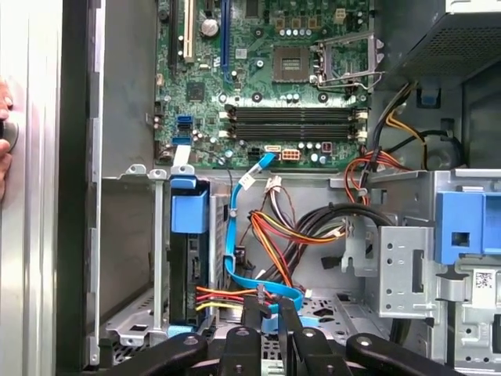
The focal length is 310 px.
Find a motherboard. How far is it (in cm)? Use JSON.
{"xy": [260, 76], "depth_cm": 35.7}
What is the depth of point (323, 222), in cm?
31.8
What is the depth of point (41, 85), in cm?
39.5
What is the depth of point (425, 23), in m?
0.232
